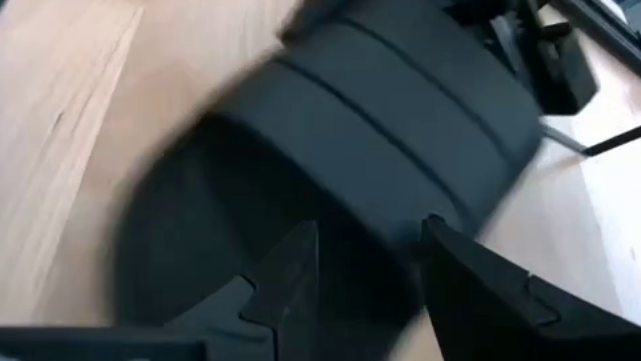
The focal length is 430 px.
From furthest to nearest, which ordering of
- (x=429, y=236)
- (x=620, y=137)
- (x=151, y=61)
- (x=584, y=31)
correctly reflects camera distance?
(x=584, y=31), (x=620, y=137), (x=151, y=61), (x=429, y=236)

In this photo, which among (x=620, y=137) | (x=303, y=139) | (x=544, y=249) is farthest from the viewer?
(x=620, y=137)

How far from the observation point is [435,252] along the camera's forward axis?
0.091 m

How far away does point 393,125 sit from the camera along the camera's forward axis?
0.412ft

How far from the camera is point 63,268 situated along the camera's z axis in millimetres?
137

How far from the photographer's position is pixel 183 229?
14.9 cm

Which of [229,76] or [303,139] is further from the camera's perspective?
[229,76]

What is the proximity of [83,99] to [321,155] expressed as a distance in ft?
0.327

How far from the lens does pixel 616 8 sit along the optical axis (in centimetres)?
62.7

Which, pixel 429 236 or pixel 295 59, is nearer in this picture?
pixel 429 236

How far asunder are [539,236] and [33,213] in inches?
11.58

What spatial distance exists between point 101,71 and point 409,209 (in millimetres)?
131

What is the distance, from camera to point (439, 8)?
0.466 ft

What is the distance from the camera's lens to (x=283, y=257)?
0.266 feet

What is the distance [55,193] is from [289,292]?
0.113 metres

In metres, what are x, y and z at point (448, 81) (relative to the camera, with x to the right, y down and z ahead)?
(0.041, -0.031, 0.134)

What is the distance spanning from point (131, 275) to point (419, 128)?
0.341 feet

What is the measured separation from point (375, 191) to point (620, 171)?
0.422 meters

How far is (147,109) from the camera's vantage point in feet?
0.566

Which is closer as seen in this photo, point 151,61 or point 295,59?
point 295,59

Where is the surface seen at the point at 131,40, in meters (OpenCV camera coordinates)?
(-0.080, -0.059, 0.180)

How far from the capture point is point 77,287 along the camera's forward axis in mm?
138

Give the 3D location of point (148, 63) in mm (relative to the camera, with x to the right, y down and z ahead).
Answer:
(-73, -50, 180)
